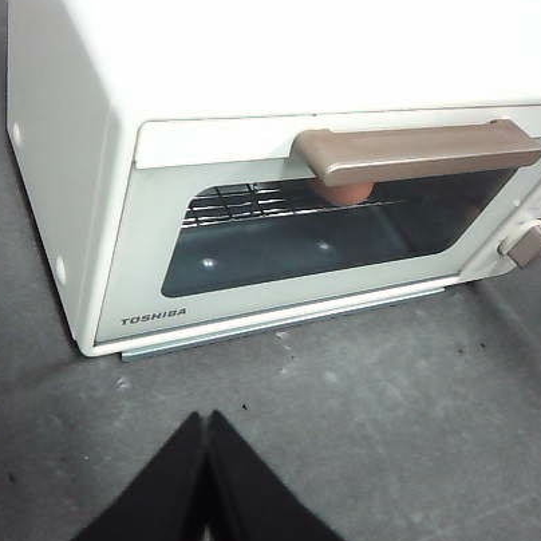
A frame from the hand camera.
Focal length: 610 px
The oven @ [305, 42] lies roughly 220 mm from the fingertips.
